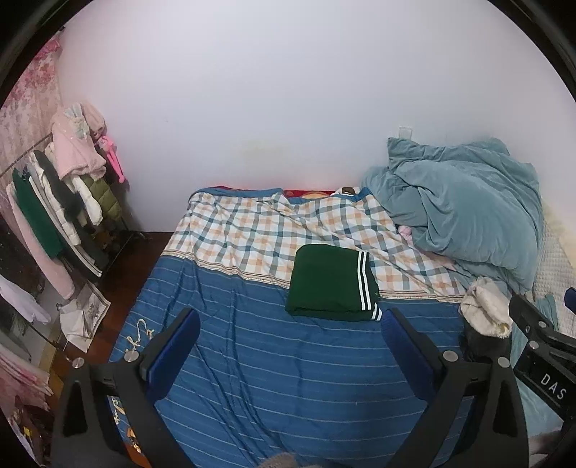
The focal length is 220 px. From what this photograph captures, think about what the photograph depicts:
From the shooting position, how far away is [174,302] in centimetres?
75.8

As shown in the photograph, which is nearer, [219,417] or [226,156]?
[219,417]

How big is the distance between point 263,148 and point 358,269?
2.596ft

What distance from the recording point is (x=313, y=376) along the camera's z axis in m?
0.579

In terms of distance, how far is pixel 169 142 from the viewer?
1.091 metres

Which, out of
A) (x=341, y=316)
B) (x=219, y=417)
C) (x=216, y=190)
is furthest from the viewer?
(x=216, y=190)

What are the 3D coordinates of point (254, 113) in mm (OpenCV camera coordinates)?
(-181, -656, 969)

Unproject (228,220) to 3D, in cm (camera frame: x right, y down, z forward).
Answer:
(-31.1, -11.9, 108.6)

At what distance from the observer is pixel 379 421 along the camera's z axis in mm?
445

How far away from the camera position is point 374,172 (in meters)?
1.071

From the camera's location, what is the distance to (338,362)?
60.4 cm

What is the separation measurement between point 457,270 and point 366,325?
0.488m

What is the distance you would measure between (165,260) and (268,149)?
77.0 cm

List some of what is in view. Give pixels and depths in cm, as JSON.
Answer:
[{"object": "checked sheet", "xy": [259, 230], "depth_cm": 103.3}, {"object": "bed", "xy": [288, 378], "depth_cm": 57.8}, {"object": "green garment", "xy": [329, 283], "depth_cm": 78.5}]

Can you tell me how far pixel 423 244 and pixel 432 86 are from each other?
0.794 metres

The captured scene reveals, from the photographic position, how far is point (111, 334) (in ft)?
3.389

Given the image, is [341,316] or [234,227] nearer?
[341,316]

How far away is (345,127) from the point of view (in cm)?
97.9
